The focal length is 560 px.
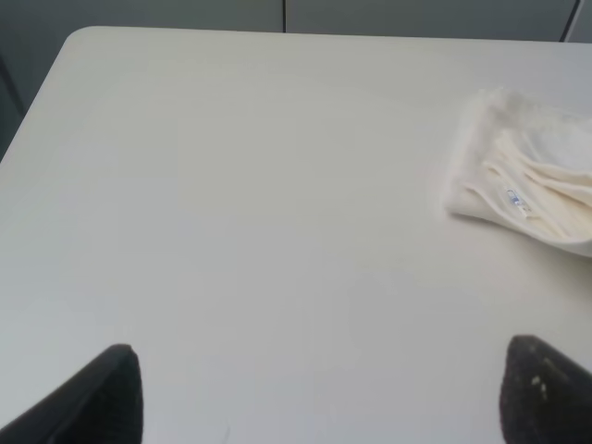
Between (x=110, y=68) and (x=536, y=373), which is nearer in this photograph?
(x=536, y=373)

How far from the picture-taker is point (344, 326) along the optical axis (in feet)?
1.295

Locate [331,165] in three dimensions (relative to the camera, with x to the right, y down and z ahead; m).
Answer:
(0.033, -0.048, 0.502)

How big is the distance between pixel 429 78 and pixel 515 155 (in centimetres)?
14.9

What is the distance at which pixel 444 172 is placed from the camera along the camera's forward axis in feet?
1.638

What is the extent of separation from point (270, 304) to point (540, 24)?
571 millimetres

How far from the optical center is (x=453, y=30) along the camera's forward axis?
0.741 m

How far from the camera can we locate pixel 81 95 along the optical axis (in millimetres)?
557

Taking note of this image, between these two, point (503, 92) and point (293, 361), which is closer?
point (293, 361)

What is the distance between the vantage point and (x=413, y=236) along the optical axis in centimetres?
45.0

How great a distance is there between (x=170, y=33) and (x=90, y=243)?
11.83 inches

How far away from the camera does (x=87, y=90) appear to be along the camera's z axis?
0.563 m

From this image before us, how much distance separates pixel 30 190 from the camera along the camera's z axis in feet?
1.552

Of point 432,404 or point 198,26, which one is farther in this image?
point 198,26

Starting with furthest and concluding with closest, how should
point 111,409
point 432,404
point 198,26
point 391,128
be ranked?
point 198,26, point 391,128, point 432,404, point 111,409

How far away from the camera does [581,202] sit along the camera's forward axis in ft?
1.387

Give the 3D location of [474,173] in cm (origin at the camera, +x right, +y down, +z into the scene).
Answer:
(15.5, -3.9, 48.7)

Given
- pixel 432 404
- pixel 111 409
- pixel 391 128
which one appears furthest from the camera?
pixel 391 128

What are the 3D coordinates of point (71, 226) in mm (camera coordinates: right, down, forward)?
(-177, 6, 449)

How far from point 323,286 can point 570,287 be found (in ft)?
0.602

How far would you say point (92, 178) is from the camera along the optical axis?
48.4cm

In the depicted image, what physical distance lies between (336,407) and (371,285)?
0.098 metres

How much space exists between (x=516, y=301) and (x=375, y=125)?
0.214m
